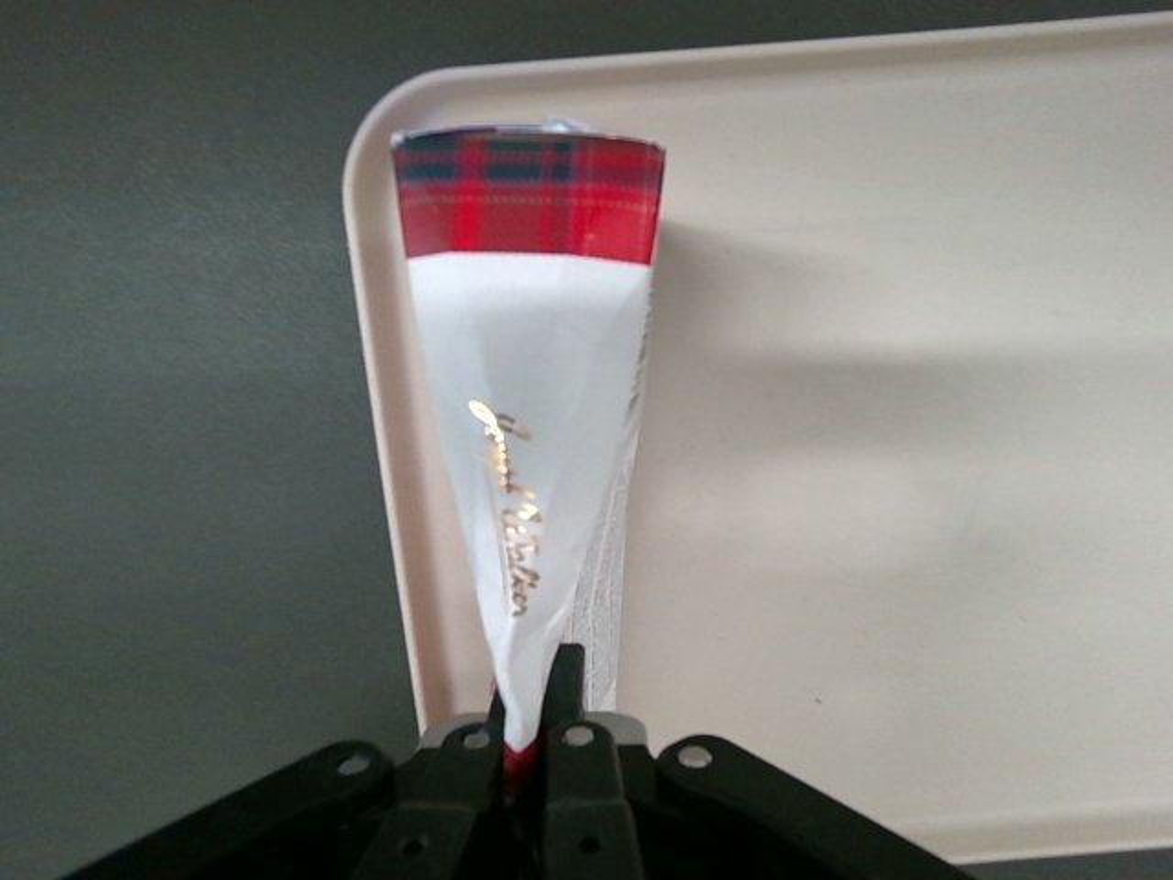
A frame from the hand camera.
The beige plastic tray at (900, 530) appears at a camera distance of 0.23 m.
